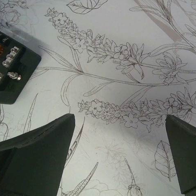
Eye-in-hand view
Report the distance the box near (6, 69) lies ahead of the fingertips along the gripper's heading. 0.081 metres.
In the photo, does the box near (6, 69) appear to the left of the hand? Yes.
